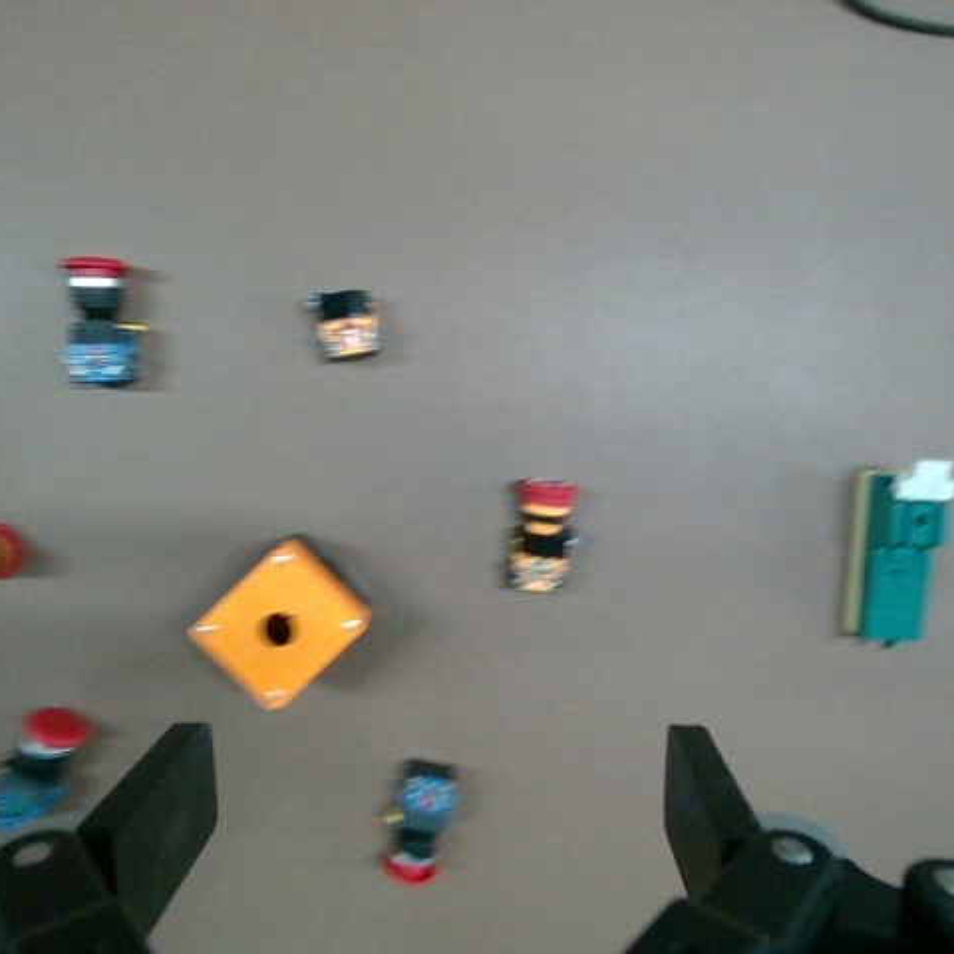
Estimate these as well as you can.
the dark-green load switch located at 899,507 overall length - 12cm
